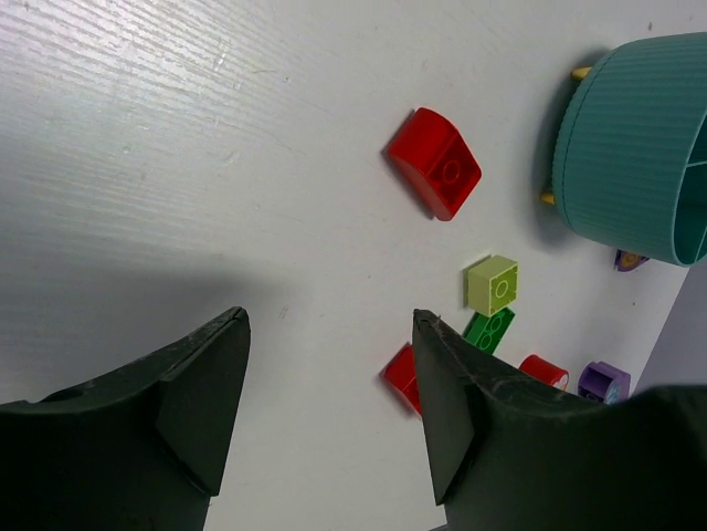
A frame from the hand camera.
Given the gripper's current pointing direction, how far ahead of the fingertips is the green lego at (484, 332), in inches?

3.7 in

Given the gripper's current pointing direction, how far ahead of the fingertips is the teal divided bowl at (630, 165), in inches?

5.2 in

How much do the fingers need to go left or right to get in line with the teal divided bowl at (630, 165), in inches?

Right: 6.9 in

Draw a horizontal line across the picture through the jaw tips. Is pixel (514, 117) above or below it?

Above

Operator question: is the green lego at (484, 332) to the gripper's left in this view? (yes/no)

No

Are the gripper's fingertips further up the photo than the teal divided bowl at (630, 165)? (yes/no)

No

